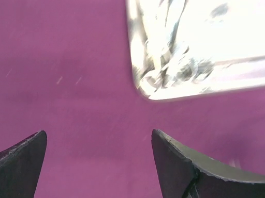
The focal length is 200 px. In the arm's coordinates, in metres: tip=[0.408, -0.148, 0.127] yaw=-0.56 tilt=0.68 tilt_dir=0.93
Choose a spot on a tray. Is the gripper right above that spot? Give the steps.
Tray: pixel (242, 26)
Going straight down, the gripper lands at: (96, 105)
Offset right in the image ≈ 0.183 m
Offset up in the image ≈ 0.102 m
Image right, in the arm's axes = (cos(yaw), sin(yaw)) = (cos(-0.56), sin(-0.56)) = (0.847, -0.531)
Image up, in the arm's axes = (-sin(yaw), cos(yaw)) = (0.531, 0.847)
Move = offset right × image right + offset up × image up = 0.183 × (0.847, -0.531) + 0.102 × (0.531, 0.847) = (0.209, -0.011) m
Target = tip + move = (0.408, -0.148) + (0.209, -0.011) = (0.617, -0.159) m
Length of the move = √(0.209² + (-0.011)²) = 0.209 m
Lined up (within 0.02 m)? 0.209 ≥ 0.02, so no
